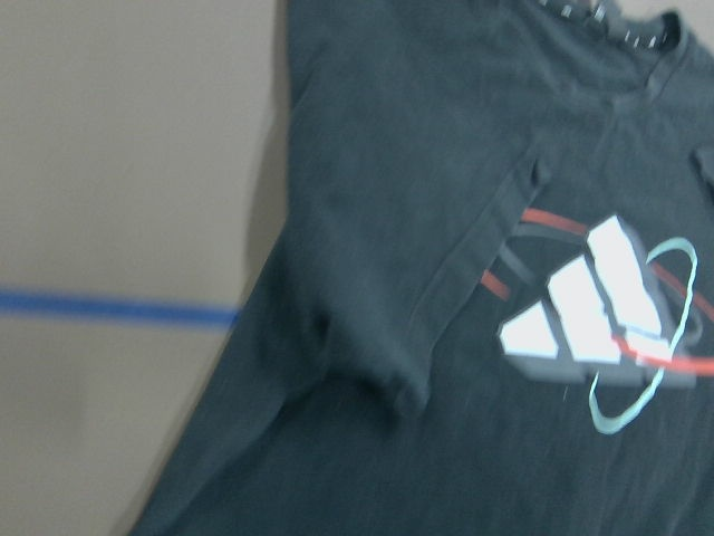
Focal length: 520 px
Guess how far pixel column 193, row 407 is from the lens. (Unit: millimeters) 221 mm
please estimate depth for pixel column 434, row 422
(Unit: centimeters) 26 cm
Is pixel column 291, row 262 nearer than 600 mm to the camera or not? Yes
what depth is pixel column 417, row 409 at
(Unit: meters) 0.26 m
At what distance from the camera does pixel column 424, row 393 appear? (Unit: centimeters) 26 cm
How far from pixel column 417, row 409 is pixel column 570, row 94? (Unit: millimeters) 248 mm
